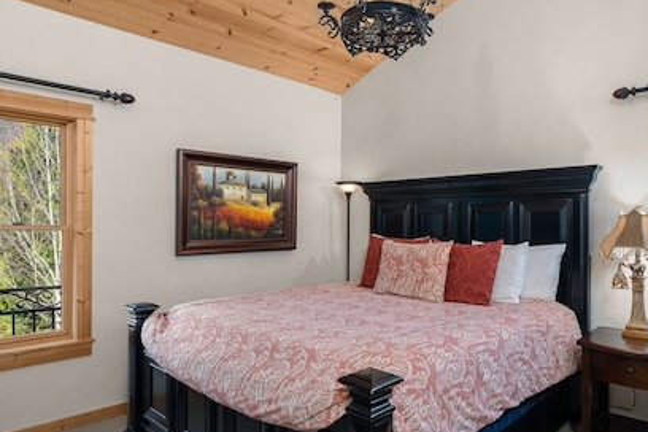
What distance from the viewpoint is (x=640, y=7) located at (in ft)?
9.26

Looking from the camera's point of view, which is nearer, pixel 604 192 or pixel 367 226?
pixel 604 192

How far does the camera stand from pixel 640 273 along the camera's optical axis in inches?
101

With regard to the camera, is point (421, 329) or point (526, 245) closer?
point (421, 329)

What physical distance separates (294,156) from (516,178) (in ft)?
6.77

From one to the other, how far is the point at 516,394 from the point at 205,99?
3.08m

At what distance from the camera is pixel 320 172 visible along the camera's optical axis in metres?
4.69

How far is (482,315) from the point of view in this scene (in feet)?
8.22

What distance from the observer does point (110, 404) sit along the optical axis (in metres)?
3.41

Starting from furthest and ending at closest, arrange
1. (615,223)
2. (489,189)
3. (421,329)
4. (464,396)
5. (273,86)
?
(273,86) → (489,189) → (615,223) → (421,329) → (464,396)

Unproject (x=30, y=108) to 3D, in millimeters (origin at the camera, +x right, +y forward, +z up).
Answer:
(-1740, 3098, 643)

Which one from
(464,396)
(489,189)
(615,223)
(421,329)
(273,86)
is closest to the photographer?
(464,396)

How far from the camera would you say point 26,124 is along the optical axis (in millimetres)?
3277

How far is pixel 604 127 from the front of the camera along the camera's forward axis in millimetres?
2970

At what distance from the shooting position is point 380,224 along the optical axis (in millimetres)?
4248

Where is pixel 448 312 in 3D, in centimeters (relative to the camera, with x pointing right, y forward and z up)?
(72, 262, -55)

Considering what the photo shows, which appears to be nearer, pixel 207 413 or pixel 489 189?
pixel 207 413

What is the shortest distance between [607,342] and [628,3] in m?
2.17

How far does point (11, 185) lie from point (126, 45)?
118 cm

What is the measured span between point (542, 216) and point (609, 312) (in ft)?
2.50

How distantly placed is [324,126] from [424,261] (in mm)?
2084

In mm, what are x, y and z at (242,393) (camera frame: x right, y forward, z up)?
(-325, 1987, -730)

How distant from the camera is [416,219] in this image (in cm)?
392
